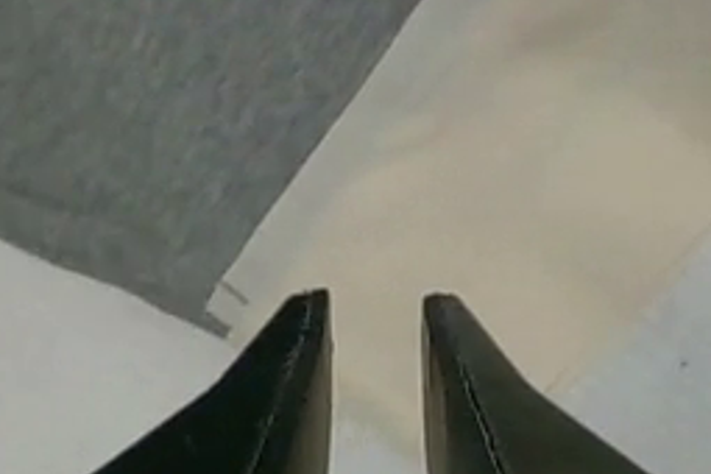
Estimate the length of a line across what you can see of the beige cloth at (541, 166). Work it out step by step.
Physical size ~ 7.3 cm
Opposite edges: (389, 57), (679, 264)
Size in pixels = sqrt((679 - 389)**2 + (264 - 57)**2) = 356 px
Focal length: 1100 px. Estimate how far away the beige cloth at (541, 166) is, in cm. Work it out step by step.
Depth = focal length * physical size / size in pixels = 1100 * 7.3 / 356 = 22.6 cm
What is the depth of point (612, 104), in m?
0.216
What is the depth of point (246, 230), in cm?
25.4
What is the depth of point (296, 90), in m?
0.236
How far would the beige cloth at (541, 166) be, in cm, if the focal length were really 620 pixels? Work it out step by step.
Depth = focal length * physical size / size in pixels = 620 * 7.3 / 356 = 12.7 cm
